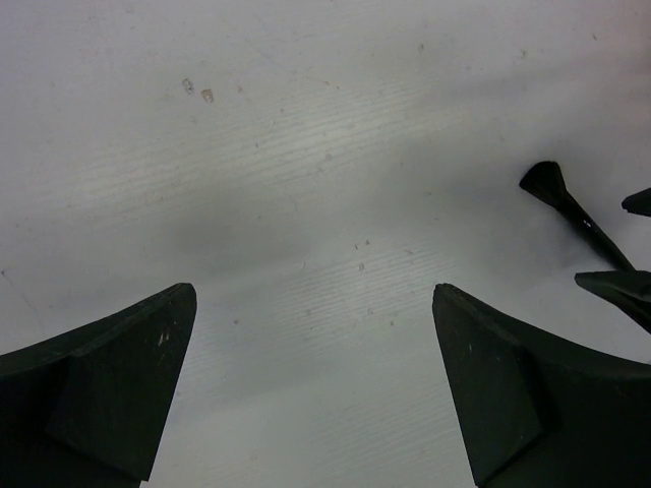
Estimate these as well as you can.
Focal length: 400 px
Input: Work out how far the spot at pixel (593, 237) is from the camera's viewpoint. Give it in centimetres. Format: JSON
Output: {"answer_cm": 28.7}
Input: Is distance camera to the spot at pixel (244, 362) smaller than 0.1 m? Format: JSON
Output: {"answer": false}
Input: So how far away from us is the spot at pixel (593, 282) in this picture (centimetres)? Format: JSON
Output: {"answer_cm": 24.5}
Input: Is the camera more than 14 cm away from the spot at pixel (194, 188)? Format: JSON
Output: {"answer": true}
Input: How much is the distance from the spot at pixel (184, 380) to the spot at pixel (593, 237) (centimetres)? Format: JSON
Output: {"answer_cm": 29.8}
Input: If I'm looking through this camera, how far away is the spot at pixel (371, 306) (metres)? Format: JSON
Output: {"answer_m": 0.260}
